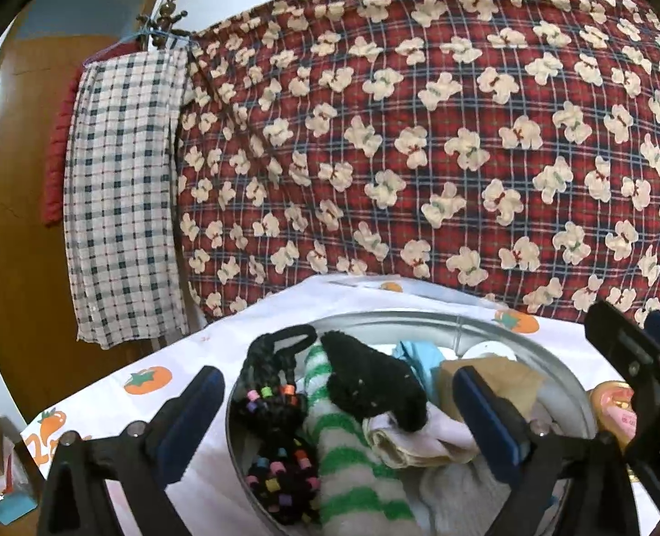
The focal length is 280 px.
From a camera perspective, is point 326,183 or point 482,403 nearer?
point 482,403

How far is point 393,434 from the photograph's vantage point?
0.14m

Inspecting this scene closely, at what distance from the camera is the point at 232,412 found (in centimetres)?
14.8

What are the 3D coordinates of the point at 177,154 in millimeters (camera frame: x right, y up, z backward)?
(-482, 370, -749)

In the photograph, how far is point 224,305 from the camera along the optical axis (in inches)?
31.32

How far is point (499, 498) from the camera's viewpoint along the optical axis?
0.353 feet

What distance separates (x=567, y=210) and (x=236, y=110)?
0.74 metres

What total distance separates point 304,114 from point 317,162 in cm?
11.7

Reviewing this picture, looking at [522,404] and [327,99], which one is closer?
[522,404]

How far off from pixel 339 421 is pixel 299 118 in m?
0.58

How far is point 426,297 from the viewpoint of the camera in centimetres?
51.6

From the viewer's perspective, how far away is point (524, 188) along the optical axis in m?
0.37

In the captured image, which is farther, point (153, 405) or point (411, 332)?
point (411, 332)

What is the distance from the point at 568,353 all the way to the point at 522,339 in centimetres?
18.5

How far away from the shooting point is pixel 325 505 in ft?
0.32

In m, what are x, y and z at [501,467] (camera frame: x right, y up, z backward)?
(0.049, -0.056, -0.054)

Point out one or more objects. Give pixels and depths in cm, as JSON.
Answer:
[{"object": "fuzzy green-striped sock", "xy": [359, 481], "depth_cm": 10.7}, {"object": "beaded black braid", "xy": [277, 416], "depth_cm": 15.9}, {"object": "white tomato-print tablecloth", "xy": [160, 361], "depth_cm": 29.8}, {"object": "fluffy black sock", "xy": [372, 384], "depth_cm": 16.0}]

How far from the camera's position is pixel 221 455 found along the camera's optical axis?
0.17 metres
